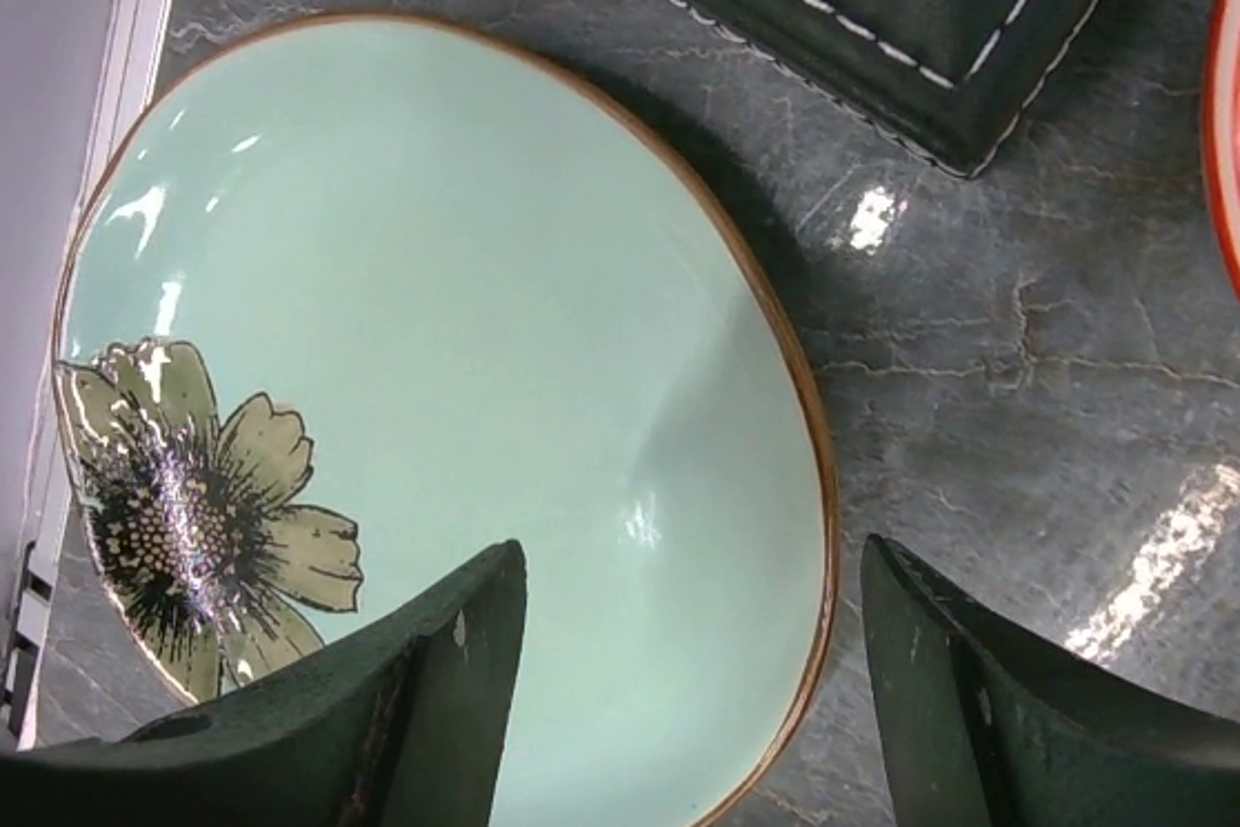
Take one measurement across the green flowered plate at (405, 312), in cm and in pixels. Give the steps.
True size: about 18.9 cm
Edge pixels: (87, 216), (823, 648)
Size in pixels = sqrt((823 - 87)^2 + (648 - 216)^2) = 853 px
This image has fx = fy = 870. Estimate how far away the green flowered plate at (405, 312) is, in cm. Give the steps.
Distance from the camera = focal length * true size / size in pixels = 870 * 18.9 / 853 = 19.3 cm
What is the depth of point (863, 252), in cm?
16.9
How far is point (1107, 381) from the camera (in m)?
0.162
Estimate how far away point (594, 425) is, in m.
0.185
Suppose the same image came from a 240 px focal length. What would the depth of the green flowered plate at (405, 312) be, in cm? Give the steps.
Distance from the camera = focal length * true size / size in pixels = 240 * 18.9 / 853 = 5.3 cm
